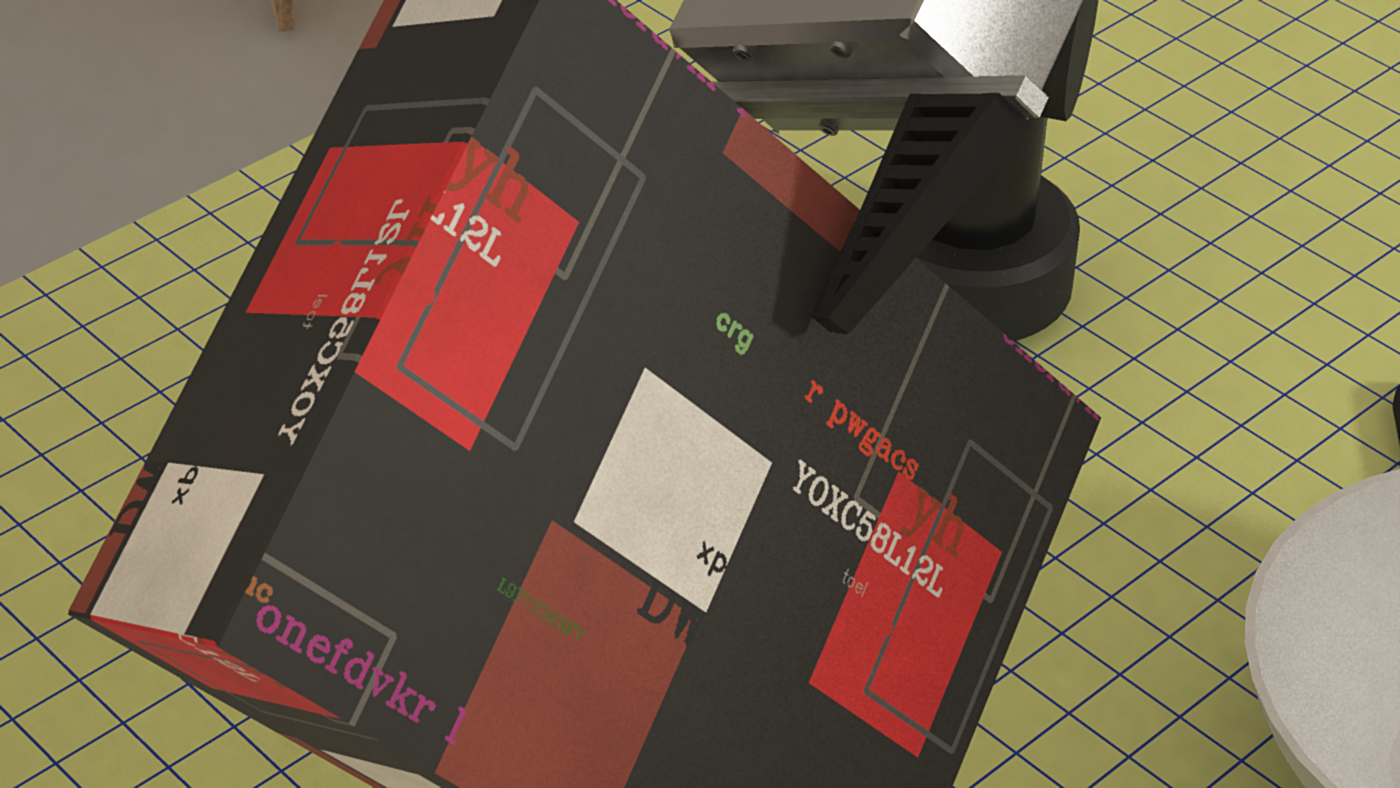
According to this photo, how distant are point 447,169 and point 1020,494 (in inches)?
7.12

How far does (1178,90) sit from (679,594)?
23.21 inches

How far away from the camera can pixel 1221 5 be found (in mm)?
1161

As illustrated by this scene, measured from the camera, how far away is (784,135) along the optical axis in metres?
1.09

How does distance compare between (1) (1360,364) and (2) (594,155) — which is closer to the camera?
(2) (594,155)

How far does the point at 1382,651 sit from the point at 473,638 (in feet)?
1.34

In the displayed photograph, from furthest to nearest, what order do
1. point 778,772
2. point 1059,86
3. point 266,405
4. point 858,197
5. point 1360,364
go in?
point 858,197
point 1360,364
point 1059,86
point 778,772
point 266,405

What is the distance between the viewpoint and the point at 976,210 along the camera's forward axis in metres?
0.97

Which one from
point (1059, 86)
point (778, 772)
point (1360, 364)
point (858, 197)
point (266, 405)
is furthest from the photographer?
point (858, 197)

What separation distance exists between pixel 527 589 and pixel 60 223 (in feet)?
5.35

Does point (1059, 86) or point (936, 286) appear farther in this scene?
point (1059, 86)

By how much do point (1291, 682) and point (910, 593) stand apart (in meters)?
0.24

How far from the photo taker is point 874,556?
0.62 m

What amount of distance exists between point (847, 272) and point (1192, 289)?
0.45m

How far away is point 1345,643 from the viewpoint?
85.6 cm

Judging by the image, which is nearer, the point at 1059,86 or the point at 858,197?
the point at 1059,86

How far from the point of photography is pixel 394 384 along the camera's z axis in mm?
534

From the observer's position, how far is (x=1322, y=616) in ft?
2.79

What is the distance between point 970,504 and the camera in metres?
0.64

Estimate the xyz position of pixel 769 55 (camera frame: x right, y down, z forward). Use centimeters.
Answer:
(1.6, -7.9, 64.1)

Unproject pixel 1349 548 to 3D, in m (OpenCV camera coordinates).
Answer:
(0.203, 0.048, 0.858)

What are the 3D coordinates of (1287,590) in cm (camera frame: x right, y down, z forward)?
(18.0, 6.0, 83.9)

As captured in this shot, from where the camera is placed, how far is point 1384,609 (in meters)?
0.86
